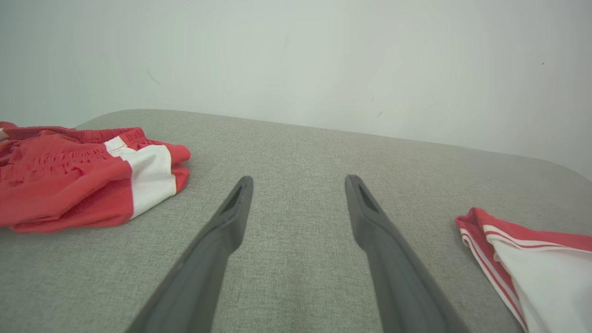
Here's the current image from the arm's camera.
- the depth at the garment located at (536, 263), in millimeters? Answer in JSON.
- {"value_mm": 192}
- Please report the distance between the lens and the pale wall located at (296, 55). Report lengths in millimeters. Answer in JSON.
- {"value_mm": 507}
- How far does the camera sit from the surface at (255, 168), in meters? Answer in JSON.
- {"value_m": 0.27}
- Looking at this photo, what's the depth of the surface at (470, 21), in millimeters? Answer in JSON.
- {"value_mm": 473}
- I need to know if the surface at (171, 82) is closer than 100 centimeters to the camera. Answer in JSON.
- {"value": true}
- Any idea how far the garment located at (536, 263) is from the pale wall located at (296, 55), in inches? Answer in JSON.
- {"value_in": 21}
